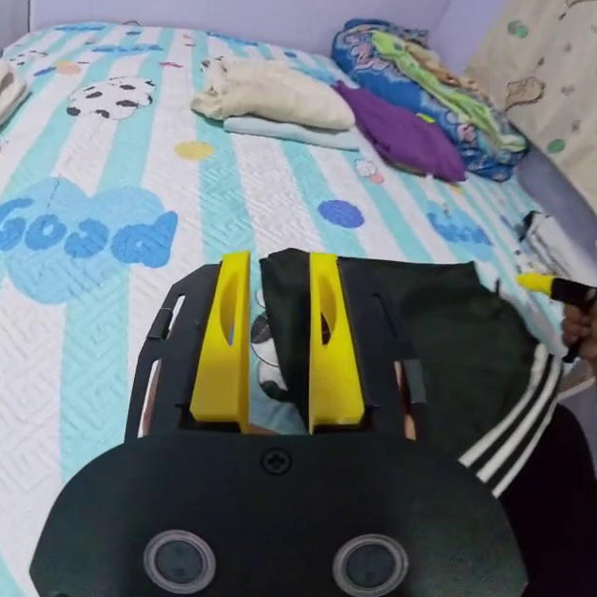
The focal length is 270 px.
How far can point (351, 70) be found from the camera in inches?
40.96

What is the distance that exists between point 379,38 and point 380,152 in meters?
1.020

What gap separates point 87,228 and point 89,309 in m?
0.113

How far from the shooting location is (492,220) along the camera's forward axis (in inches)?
29.93

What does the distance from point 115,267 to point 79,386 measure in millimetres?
135

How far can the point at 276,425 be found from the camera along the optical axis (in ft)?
0.820

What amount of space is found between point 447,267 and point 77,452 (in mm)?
583

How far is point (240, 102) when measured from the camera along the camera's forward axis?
1.382ft

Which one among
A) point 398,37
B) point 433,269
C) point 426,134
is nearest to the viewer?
point 433,269

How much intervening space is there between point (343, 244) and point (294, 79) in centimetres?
47.6

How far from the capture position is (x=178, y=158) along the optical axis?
1.220 feet

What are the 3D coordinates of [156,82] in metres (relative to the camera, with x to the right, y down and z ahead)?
(-0.350, -0.516, 0.459)

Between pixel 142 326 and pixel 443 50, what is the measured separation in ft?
6.869

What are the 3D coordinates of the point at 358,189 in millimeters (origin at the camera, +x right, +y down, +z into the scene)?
(125, -218, 513)

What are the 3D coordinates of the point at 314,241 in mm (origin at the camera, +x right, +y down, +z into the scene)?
(24, -84, 394)

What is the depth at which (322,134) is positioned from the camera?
0.547m

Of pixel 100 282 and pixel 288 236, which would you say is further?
pixel 288 236

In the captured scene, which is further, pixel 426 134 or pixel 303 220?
pixel 426 134

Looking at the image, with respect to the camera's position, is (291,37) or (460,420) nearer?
(460,420)

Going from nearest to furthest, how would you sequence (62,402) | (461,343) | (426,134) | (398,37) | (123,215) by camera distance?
1. (62,402)
2. (123,215)
3. (461,343)
4. (426,134)
5. (398,37)

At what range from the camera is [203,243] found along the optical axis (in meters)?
0.318

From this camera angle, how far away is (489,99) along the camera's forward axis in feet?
3.146

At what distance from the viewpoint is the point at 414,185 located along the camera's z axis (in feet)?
2.076
